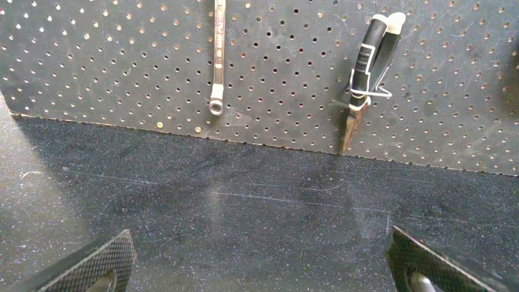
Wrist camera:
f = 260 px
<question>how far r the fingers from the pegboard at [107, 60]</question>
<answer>Around 312 millimeters, I'd say.</answer>
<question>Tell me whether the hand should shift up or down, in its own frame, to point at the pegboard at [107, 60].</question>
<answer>It's up in the gripper's frame.</answer>
